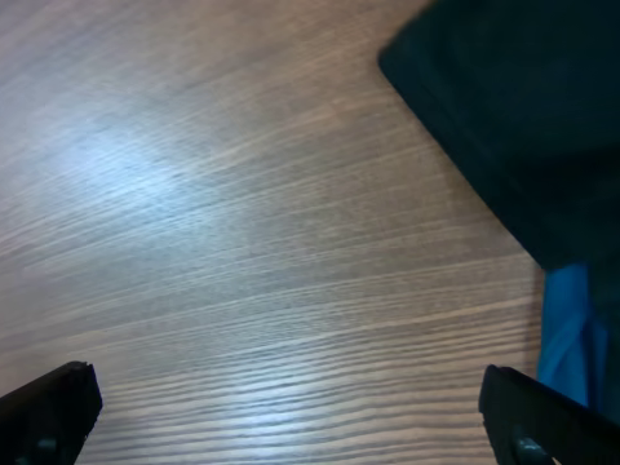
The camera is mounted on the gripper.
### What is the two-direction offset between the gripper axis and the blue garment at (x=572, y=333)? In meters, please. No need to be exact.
0.14 m right / 0.06 m down.

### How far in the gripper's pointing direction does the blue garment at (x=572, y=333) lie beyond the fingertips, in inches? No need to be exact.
Approx. 4 in.

